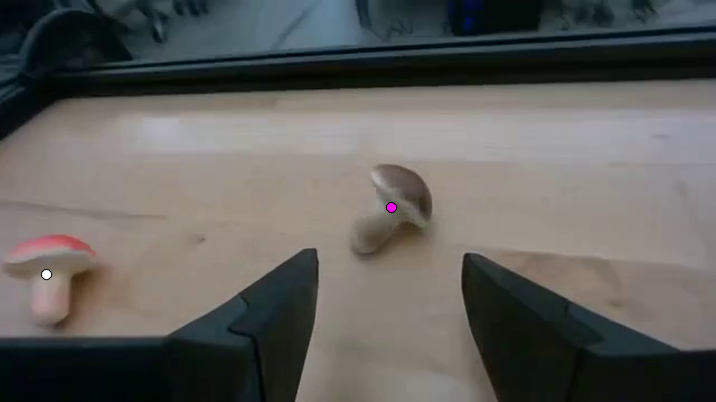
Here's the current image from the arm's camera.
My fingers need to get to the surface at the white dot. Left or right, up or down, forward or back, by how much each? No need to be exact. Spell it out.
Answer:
Left one hundred forty-five millimetres, then down twenty-six millimetres, then forward thirty-seven millimetres.
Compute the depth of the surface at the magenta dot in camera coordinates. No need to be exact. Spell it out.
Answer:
One hundred forty-four millimetres.
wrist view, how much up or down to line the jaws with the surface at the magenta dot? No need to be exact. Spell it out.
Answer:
Up four millimetres.
